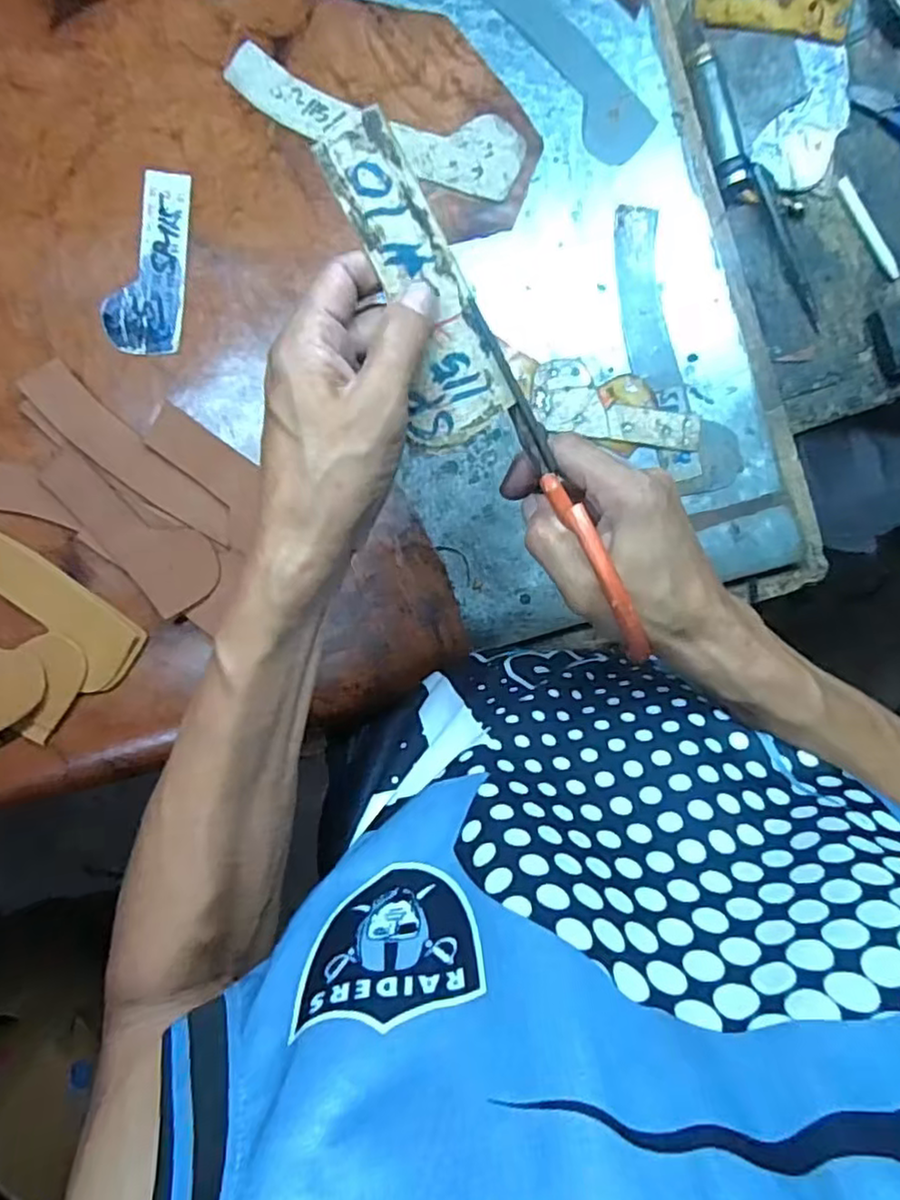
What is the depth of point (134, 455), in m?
0.460
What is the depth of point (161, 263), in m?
0.461
